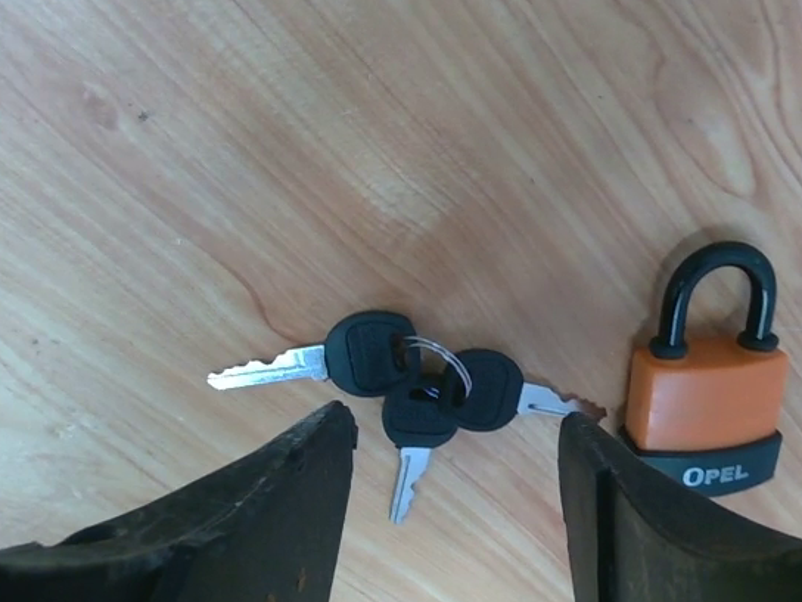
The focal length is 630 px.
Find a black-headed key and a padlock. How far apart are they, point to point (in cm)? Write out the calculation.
Black-headed key: pixel (504, 397), depth ≈ 17.3 cm
Padlock: pixel (699, 431), depth ≈ 17.4 cm
Offset across the image ≈ 5.5 cm
Depth offset = 17.4 - 17.3 = 0.1 cm
Straight-line distance = √(offset across the image² + depth offset²) = √(5.5² + 0.1²) = 5.5 cm
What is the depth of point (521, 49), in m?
0.139
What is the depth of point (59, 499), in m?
0.174
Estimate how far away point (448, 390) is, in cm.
16.9
